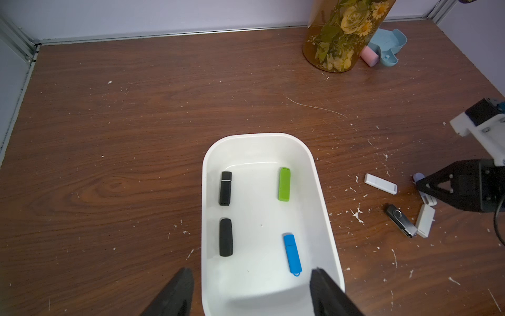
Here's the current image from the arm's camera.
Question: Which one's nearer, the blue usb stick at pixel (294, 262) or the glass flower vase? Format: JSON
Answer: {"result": "blue usb stick"}

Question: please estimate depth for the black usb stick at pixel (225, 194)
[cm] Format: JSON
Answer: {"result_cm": 29.5}

